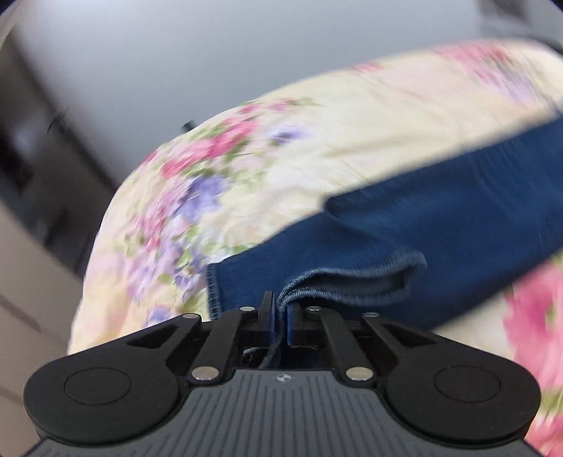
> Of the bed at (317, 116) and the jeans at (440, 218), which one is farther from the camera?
the bed
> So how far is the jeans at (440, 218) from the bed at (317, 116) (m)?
0.336 meters
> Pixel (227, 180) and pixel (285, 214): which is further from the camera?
pixel (227, 180)
